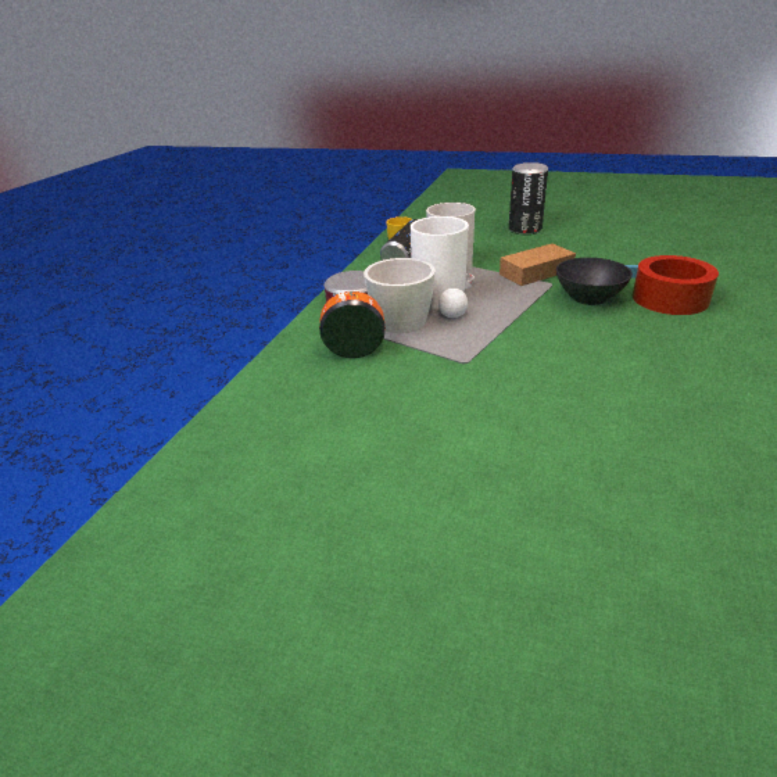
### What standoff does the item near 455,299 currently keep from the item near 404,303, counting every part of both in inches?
0.5

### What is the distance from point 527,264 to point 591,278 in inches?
4.0

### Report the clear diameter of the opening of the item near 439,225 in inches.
3.0

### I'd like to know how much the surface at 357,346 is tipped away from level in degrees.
90

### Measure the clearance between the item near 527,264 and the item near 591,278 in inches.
1.4

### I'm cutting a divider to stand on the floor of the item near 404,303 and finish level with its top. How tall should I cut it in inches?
3.0

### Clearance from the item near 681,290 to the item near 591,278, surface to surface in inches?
0.4

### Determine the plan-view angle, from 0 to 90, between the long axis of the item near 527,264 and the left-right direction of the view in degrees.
28

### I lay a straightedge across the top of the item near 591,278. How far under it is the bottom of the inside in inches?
1.6

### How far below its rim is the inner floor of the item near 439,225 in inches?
4.4

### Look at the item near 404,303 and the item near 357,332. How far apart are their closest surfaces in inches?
0.8

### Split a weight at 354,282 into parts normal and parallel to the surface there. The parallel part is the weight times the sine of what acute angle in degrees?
0

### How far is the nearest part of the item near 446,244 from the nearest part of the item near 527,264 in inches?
3.6

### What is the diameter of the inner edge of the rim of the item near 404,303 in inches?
3.5

